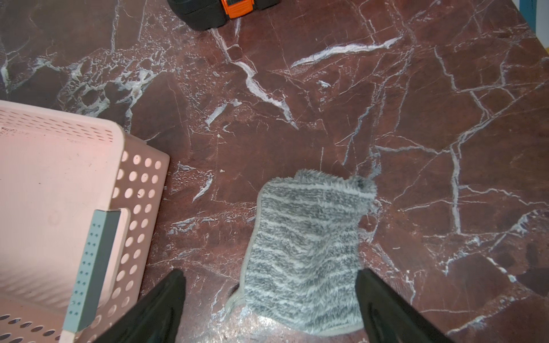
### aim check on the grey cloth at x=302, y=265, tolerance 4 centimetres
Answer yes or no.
no

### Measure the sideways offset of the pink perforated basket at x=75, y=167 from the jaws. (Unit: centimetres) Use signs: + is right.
-25.0

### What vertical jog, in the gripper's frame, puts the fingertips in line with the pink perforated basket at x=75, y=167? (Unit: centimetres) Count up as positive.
-2.1

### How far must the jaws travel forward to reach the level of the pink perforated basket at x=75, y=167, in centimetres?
15.6

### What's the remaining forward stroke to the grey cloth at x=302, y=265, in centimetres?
4.6

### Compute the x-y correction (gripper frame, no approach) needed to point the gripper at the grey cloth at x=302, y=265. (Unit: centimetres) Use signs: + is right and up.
2.5, -4.9

